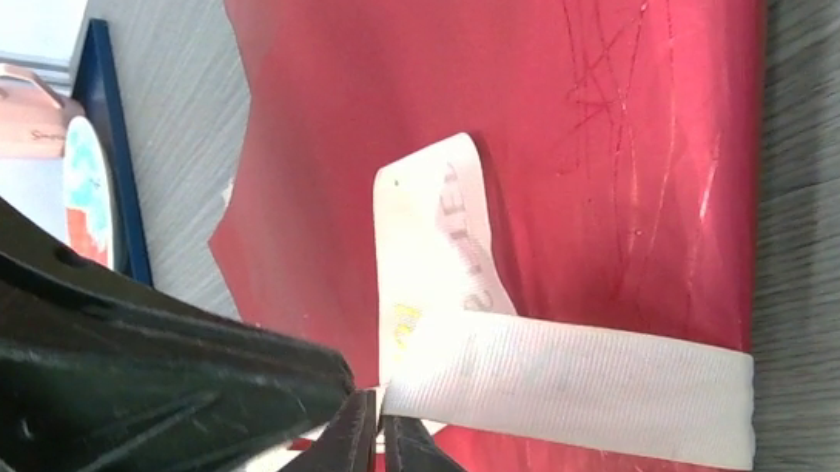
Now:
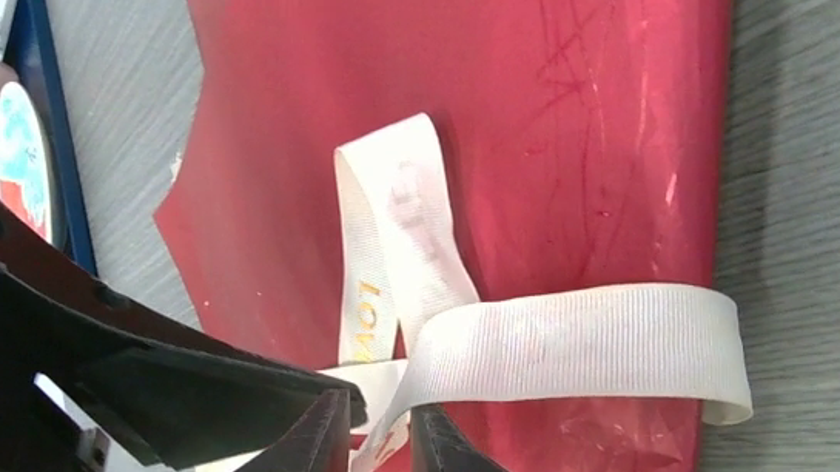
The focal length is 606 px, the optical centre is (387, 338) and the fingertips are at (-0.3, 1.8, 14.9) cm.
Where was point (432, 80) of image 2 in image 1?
[468, 102]
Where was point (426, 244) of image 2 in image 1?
[470, 256]
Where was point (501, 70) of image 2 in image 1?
[532, 91]
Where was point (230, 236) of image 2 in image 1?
[278, 258]
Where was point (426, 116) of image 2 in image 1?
[466, 135]
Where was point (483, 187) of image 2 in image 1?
[517, 206]
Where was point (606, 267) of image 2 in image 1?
[641, 285]
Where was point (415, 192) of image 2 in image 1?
[460, 204]
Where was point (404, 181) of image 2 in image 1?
[451, 192]
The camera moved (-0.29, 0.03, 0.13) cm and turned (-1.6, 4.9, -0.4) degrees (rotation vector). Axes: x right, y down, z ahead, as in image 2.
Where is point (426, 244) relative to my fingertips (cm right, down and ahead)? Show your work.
Match in image 1: (470, 256)
Lens distortion: small
Without the rotation = (470, 256) rotated by (1.6, -4.9, 0.4) degrees = (419, 240)
Disparity in x = 419 - 426 = -7 px, too small to triangulate
Depth ≈ 16.6 cm
Right of the camera = (x - centre x) * depth / focal length = (426 - 387) * 16.6 / 606 = 1.1 cm
Down from the camera = (y - centre y) * depth / focal length = (244 - 338) * 16.6 / 606 = -2.6 cm
From the fingertips = (right, down, depth) - fingertips = (1.1, -2.6, 16.6) - (-0.3, 1.8, 14.9) = (1.4, -4.4, 1.7) cm
Would the fingertips close on that exact spot? no
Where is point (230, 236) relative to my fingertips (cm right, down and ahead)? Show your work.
Match in image 1: (278, 258)
Lens distortion: small
Without the rotation = (278, 258) rotated by (1.6, -4.9, 0.4) degrees = (224, 238)
Disparity in x = 224 - 230 = -6 px, too small to triangulate
Depth ≈ 27.1 cm
Right of the camera = (x - centre x) * depth / focal length = (230 - 387) * 27.1 / 606 = -7.0 cm
Down from the camera = (y - centre y) * depth / focal length = (236 - 338) * 27.1 / 606 = -4.6 cm
From the fingertips = (right, down, depth) - fingertips = (-7.0, -4.6, 27.1) - (-0.3, 1.8, 14.9) = (-6.7, -6.4, 12.2) cm
Would the fingertips close on that exact spot? no
